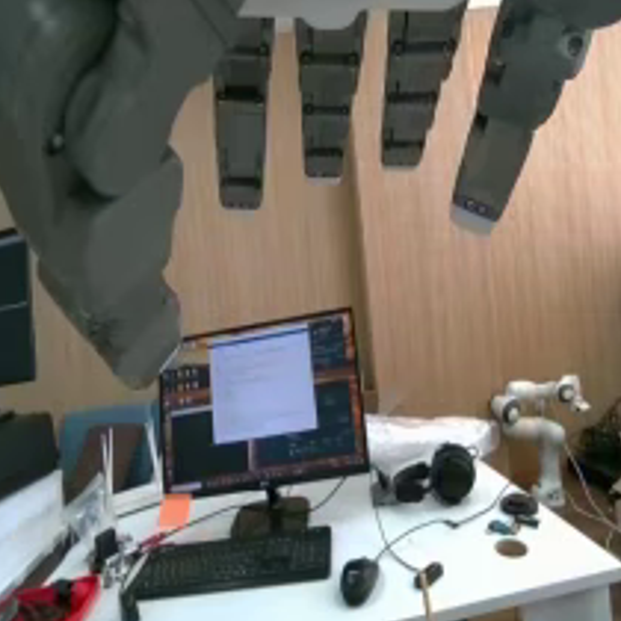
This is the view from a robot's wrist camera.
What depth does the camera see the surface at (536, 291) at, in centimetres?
278.0
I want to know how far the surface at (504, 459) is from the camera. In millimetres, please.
2720
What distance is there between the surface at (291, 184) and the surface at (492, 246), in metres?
1.408
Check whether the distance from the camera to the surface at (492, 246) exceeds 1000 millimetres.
yes
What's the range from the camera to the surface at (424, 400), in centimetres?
258.7
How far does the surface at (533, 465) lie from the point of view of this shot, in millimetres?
2739
